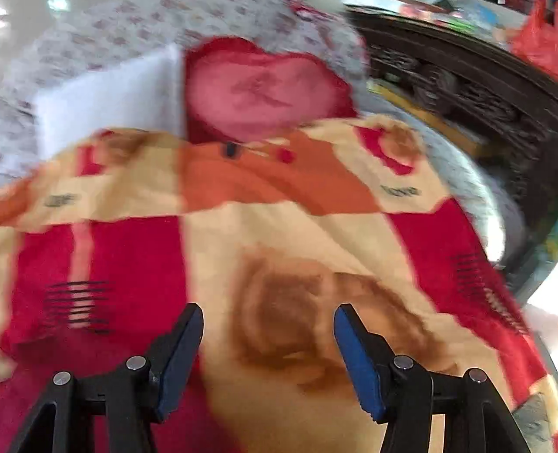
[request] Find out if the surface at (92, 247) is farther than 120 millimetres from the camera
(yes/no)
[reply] Yes
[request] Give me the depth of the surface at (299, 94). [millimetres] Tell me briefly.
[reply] Depth: 549 millimetres.
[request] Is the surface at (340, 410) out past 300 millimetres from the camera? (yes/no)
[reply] No
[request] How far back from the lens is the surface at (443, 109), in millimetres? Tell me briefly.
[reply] The surface at (443, 109) sits about 686 millimetres away.
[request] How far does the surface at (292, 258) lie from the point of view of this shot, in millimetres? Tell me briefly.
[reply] Looks like 263 millimetres.
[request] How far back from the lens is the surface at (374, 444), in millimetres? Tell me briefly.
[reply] The surface at (374, 444) sits about 134 millimetres away.
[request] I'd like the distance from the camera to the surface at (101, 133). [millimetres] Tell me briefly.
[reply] 365 millimetres, roughly.
